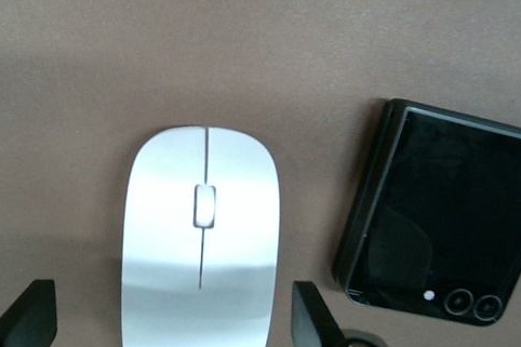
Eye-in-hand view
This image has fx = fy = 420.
For the black phone near (442,210), what's the left/right correction for the gripper? In cm, please.
=> right by 10.6 centimetres
How far is it from the fingertips to the white mouse near (198,253)? In cm, please.
=> 3.2 centimetres
On the wrist camera, does the arm need to shift up or down to be pointed dead at the black phone near (442,210)?
=> up
